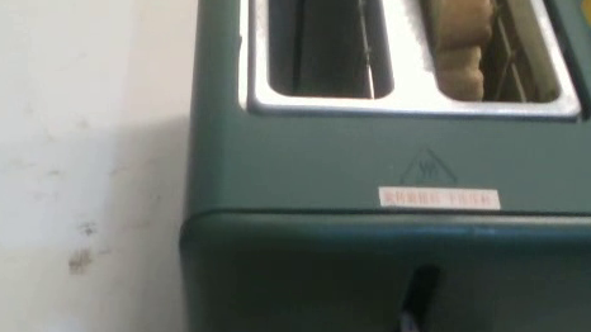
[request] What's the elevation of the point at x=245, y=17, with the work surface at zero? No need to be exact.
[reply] Its height is 16 cm.
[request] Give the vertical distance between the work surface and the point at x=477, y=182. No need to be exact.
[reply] Its height is 16 cm.
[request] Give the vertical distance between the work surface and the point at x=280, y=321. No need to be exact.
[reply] It's 12 cm up.
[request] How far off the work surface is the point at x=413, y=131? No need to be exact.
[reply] It's 16 cm up.
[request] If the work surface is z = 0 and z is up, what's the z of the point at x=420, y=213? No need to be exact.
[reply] It's 16 cm up.
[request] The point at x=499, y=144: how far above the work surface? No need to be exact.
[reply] Its height is 16 cm.
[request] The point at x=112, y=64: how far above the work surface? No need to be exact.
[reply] It's 0 cm up.
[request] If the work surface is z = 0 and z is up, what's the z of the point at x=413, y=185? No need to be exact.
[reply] Its height is 16 cm.
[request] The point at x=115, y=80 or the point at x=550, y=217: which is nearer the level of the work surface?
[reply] It's the point at x=115, y=80.
